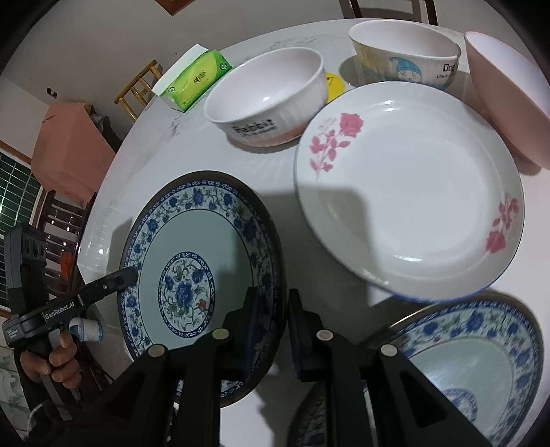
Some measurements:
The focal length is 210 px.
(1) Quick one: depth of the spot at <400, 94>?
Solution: 121 mm
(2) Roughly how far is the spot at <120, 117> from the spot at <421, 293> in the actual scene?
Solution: 2469 mm
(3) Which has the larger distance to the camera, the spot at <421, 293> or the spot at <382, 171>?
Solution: The spot at <382, 171>
